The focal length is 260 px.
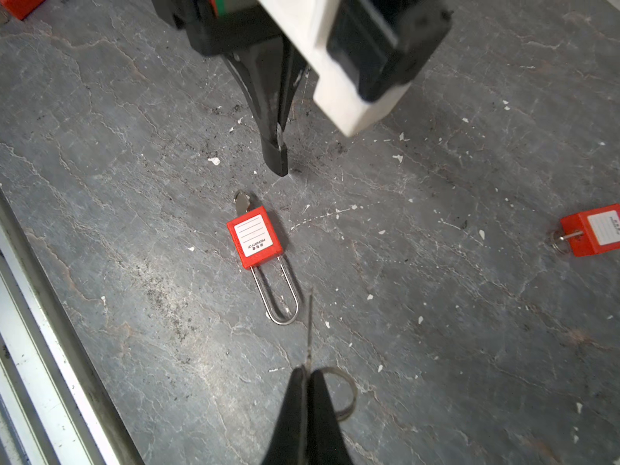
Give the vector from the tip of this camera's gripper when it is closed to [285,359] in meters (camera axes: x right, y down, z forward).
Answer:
(-0.021, 0.058, 0.145)

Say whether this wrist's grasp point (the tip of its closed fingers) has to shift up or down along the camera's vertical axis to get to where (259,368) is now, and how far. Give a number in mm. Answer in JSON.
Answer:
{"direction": "down", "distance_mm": 65}

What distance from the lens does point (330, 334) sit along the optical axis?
0.245 m

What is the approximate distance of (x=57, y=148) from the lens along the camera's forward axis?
278 mm

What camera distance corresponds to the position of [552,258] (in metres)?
0.266

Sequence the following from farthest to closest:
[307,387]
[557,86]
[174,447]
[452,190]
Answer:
[557,86], [452,190], [174,447], [307,387]

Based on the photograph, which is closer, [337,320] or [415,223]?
[337,320]

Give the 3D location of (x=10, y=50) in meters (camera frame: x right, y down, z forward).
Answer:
(-0.354, -0.203, 0.304)

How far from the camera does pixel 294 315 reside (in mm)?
246

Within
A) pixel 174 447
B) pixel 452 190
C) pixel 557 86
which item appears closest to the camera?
pixel 174 447

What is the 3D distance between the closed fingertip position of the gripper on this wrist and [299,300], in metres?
0.156

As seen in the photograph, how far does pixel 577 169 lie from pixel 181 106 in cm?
44.0

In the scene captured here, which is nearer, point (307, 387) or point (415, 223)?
point (307, 387)

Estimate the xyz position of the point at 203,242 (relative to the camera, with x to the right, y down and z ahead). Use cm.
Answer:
(-10.6, 1.0, 26.0)

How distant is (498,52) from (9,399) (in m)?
0.604

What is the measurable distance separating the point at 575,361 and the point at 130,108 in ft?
1.672

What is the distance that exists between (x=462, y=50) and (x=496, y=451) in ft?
1.288

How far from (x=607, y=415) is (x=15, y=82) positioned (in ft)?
2.237

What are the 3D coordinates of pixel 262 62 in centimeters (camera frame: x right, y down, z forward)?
(-2.6, -8.7, 14.3)

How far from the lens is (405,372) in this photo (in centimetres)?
24.0

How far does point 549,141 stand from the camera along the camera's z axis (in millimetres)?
294

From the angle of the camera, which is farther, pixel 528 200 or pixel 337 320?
pixel 528 200

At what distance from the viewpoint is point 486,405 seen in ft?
0.774

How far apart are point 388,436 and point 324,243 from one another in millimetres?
169

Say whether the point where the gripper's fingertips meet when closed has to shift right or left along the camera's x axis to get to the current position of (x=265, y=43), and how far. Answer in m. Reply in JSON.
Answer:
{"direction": "left", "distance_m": 0.021}

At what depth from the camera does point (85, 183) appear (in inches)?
10.65

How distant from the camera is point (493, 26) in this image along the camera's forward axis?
0.325m
